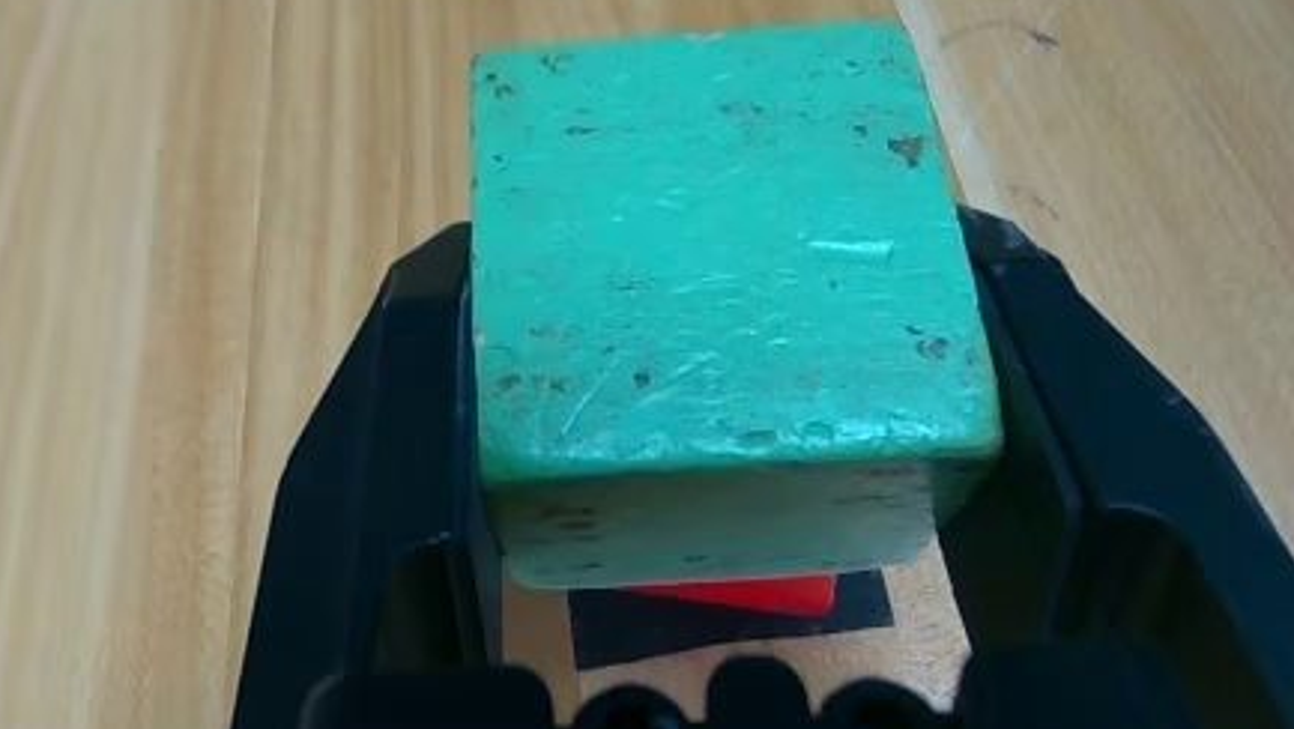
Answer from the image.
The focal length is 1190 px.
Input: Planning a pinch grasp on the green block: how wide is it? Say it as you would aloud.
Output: Four centimetres
